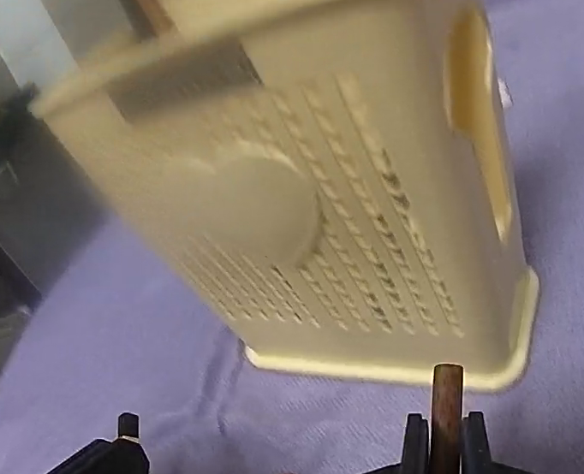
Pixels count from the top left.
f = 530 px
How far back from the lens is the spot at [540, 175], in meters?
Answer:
~0.245 meters
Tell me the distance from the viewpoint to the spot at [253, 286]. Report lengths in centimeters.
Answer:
~19.8 centimeters
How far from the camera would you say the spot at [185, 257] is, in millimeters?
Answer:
~202 millimeters
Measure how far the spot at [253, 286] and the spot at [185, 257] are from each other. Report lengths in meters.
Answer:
~0.030 meters
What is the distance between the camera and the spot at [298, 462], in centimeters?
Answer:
~19.3 centimeters
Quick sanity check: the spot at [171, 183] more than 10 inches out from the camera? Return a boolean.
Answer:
false
